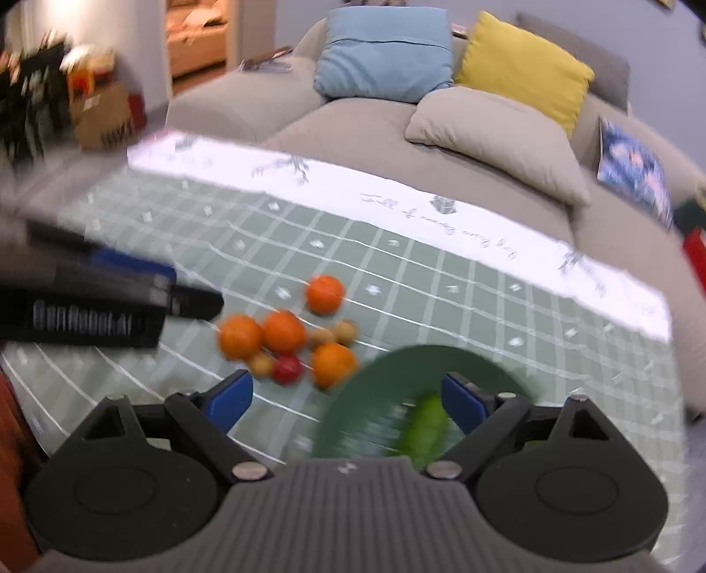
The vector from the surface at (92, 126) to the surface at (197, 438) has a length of 2058 millimetres.
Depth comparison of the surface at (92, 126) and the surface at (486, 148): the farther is the surface at (92, 126).
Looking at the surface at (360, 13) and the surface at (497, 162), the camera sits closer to the surface at (497, 162).
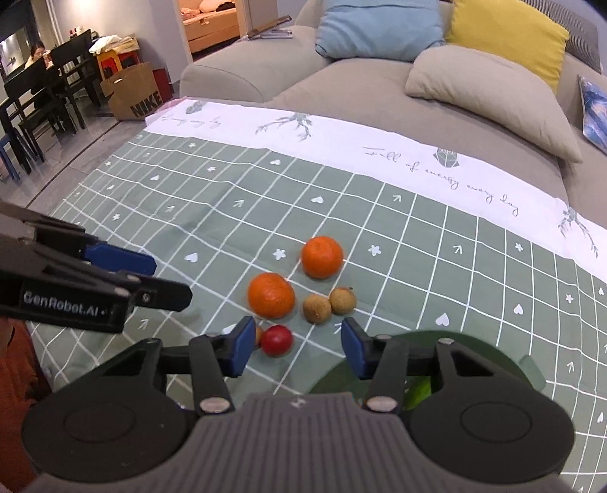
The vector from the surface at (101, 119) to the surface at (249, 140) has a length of 2328 millimetres.
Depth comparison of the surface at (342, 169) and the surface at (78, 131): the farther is the surface at (78, 131).
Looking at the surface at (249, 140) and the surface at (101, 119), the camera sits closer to the surface at (249, 140).
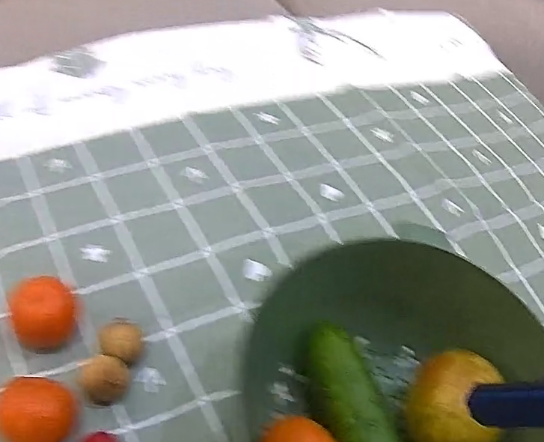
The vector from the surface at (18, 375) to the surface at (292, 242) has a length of 204 millimetres.
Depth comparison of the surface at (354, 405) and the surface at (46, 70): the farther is the surface at (46, 70).
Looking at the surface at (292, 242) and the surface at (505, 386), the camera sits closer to the surface at (505, 386).
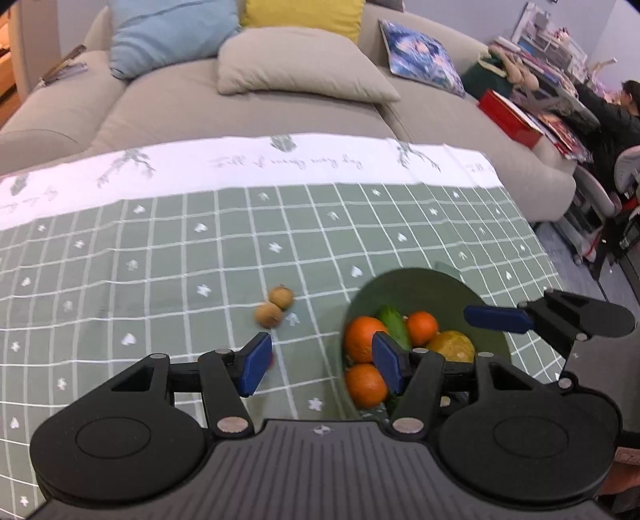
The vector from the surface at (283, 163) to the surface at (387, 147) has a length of 234 millimetres.
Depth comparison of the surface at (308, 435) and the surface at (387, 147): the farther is the surface at (387, 147).
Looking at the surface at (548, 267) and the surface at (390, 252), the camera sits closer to the surface at (390, 252).
